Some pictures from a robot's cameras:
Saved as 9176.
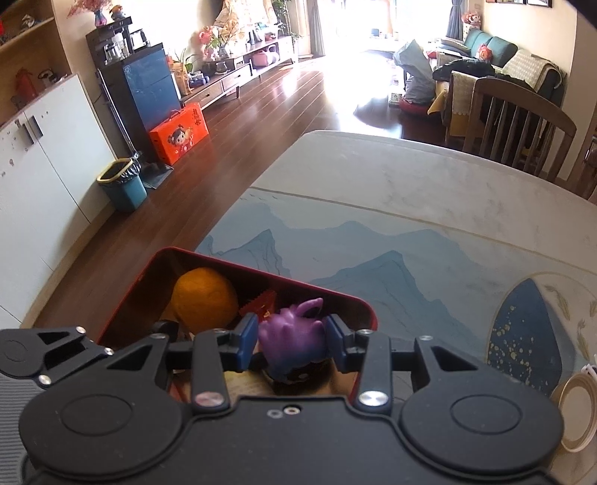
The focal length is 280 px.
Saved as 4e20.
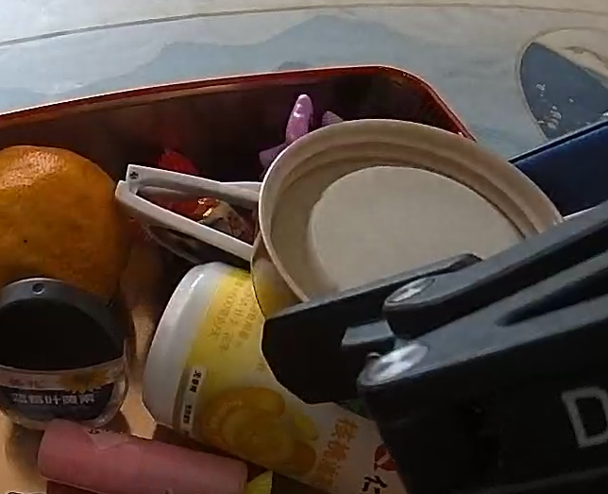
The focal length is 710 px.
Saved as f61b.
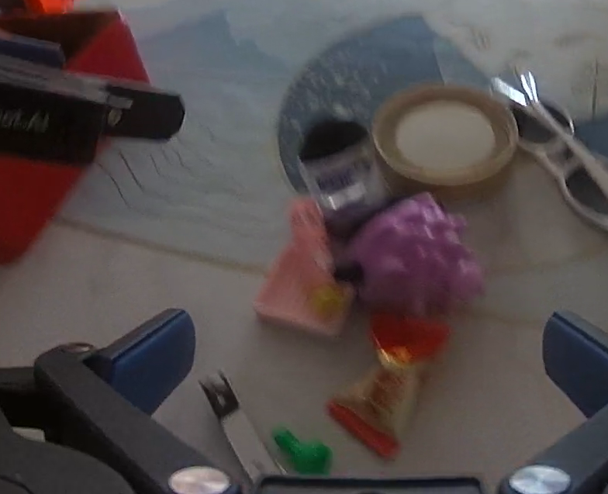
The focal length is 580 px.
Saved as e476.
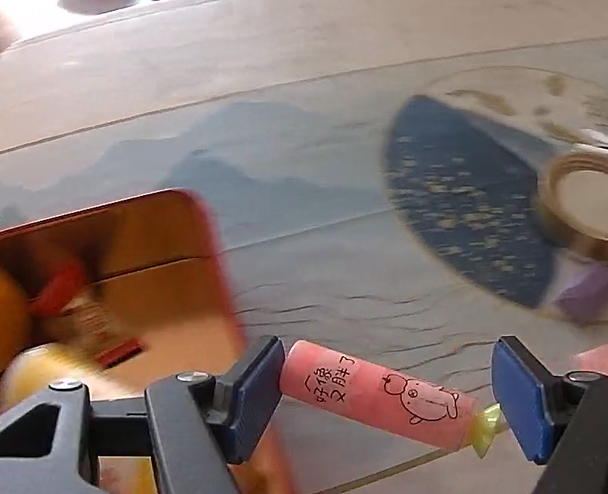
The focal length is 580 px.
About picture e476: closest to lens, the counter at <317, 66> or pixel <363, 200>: pixel <363, 200>
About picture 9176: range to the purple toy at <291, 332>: 14 cm
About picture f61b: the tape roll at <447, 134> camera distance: 29 cm
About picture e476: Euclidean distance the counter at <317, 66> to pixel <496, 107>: 14 cm
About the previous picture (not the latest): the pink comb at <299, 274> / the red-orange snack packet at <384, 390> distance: 7 cm
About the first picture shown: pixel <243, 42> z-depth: 248 cm
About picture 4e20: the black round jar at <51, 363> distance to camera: 16 cm
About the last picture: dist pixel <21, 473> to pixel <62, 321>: 22 cm
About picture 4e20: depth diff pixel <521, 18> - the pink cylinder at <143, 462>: 26 cm
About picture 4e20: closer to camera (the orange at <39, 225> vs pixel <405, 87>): the orange at <39, 225>
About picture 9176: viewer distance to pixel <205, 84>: 208 cm
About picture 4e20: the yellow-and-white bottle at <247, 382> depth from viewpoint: 16 cm
